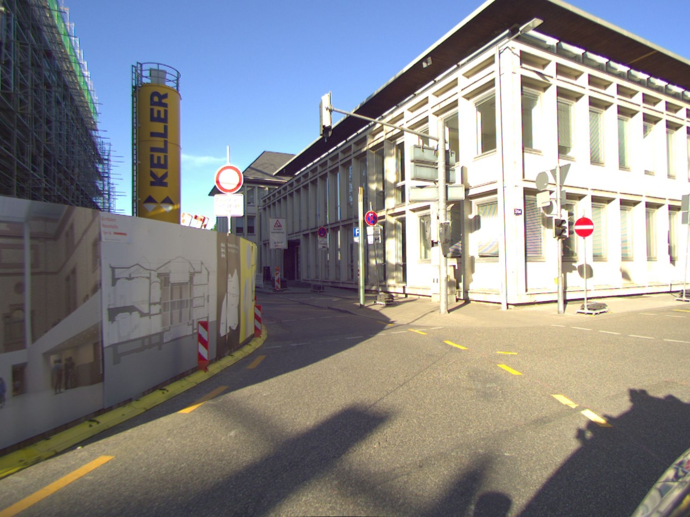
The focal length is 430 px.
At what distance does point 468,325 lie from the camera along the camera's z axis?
1111 centimetres

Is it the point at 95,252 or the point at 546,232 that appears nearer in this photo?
the point at 95,252

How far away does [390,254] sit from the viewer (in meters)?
21.5

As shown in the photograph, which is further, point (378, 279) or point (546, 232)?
point (378, 279)

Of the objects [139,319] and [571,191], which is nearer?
[139,319]

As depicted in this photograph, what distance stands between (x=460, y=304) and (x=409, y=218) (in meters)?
5.70

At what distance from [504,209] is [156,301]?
11874 millimetres

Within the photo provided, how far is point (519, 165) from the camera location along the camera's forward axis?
46.7ft

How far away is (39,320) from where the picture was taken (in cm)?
371

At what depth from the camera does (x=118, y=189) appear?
49.5 m

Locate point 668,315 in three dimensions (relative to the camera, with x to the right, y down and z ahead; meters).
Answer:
(8.88, 1.50, 11.84)

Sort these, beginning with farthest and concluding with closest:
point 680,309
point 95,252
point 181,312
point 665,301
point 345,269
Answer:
point 345,269 → point 665,301 → point 680,309 → point 181,312 → point 95,252

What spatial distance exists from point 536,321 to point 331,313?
641cm

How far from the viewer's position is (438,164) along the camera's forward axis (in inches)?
540

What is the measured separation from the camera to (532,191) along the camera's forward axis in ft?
49.1

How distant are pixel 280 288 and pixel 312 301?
276 inches

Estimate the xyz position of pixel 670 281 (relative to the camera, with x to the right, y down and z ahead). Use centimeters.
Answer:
(1435, 96, 1901)

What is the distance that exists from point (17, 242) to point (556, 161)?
1587 cm

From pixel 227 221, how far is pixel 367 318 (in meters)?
40.2

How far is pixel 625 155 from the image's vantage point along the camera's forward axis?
17949 mm

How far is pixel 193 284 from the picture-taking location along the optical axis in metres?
6.09

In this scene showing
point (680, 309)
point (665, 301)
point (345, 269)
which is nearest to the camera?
point (680, 309)

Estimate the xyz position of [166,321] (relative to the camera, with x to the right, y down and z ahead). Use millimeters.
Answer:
(-2254, 767, 5403)
